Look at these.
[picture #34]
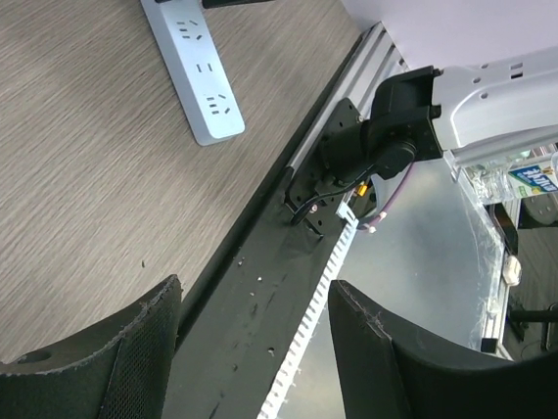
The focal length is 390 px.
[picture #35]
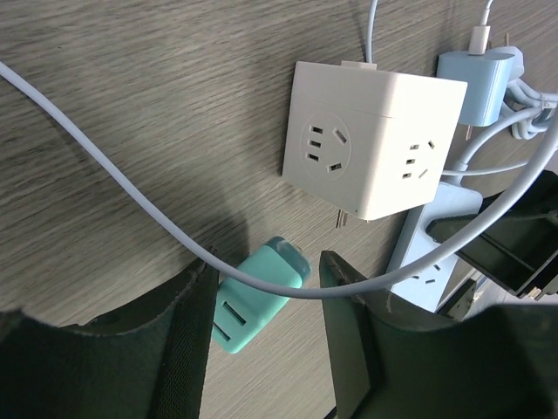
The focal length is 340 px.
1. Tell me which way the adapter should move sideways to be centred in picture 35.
Left.
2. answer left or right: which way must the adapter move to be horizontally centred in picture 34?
Right.
